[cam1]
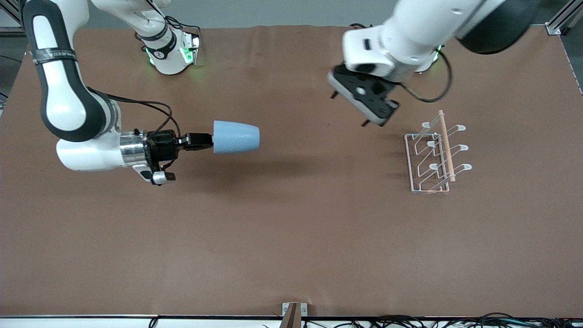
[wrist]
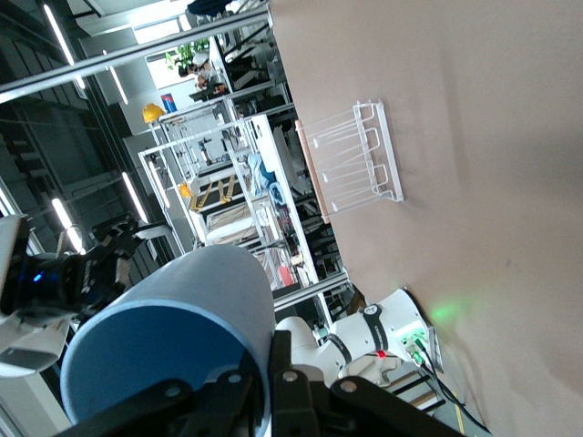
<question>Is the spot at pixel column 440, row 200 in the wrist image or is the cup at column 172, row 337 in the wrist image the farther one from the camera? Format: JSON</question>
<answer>{"result": "spot at pixel column 440, row 200 in the wrist image"}</answer>
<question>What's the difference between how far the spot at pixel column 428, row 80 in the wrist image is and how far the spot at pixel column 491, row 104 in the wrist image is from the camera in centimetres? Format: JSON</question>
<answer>{"result_cm": 11.0}</answer>
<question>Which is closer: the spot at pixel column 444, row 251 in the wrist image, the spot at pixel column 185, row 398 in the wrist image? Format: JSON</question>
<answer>{"result": "spot at pixel column 185, row 398 in the wrist image"}</answer>
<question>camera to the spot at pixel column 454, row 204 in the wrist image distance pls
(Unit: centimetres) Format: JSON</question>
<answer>{"result_cm": 62.8}</answer>
